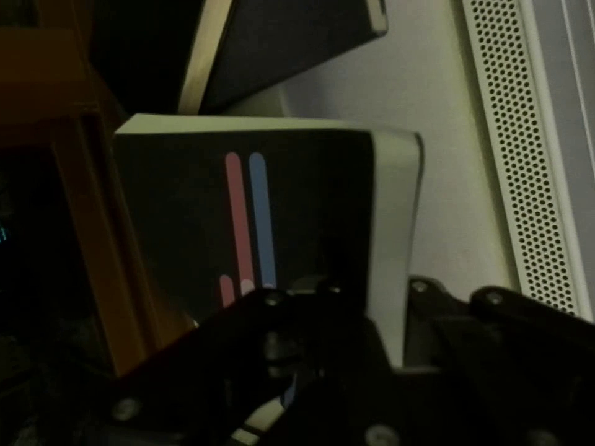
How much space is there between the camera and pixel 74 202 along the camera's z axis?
32.7 cm

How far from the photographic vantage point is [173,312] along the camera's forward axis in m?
0.324

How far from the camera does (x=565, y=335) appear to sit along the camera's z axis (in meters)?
0.109

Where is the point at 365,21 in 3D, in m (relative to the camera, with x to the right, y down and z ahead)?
(0.023, -0.069, 0.158)

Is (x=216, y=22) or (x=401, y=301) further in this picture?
(x=216, y=22)

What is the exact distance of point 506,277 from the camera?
34.7 centimetres

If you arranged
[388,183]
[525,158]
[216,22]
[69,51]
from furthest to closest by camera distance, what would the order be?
[525,158] → [69,51] → [216,22] → [388,183]

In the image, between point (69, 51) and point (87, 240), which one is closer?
point (69, 51)

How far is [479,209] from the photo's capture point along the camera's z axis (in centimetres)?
34.7

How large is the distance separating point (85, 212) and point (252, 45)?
0.204m

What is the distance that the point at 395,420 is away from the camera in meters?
0.074

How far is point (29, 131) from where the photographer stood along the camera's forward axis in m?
0.311

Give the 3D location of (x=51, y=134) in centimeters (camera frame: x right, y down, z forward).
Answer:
(-17.8, -6.4, 31.9)

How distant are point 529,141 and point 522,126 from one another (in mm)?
13

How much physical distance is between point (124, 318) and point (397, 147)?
0.286m

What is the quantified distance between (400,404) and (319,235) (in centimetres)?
8.5

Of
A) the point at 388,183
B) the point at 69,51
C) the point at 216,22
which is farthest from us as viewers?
the point at 69,51

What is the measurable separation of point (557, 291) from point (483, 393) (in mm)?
287

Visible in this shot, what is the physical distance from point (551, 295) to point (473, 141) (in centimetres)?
12.2

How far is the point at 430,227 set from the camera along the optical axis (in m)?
0.361

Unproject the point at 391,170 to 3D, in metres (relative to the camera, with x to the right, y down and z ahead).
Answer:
(0.024, -0.014, 0.120)

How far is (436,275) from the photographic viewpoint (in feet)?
1.217

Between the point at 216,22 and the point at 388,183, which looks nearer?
the point at 388,183
